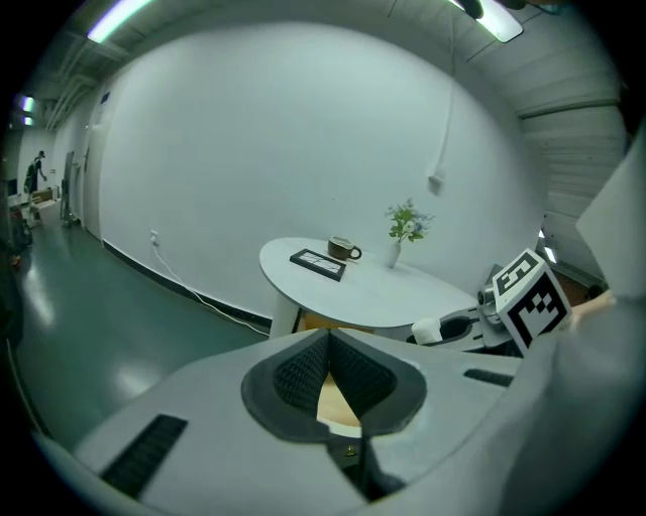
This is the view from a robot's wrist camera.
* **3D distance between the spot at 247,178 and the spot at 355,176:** 576 millimeters.
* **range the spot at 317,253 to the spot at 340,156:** 544 millimeters.
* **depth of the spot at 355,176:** 733 millimeters.
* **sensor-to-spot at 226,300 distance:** 974 millimeters.
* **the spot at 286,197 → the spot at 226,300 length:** 845 millimeters.
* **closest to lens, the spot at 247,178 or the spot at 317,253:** The spot at 317,253.
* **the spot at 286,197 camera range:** 757 millimeters.
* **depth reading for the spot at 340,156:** 699 millimeters.
